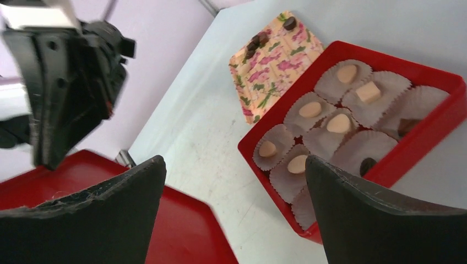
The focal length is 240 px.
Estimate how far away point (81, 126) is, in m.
0.253
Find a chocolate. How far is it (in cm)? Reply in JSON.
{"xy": [289, 25], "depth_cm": 57.8}
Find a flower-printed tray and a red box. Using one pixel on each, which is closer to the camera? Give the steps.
Flower-printed tray: pixel (282, 58), depth ≈ 55.2 cm
Red box: pixel (448, 115), depth ≈ 25.3 cm
Depths: 25.3 < 55.2
Answer: red box
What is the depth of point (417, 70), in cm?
29.1
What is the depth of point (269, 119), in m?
0.424
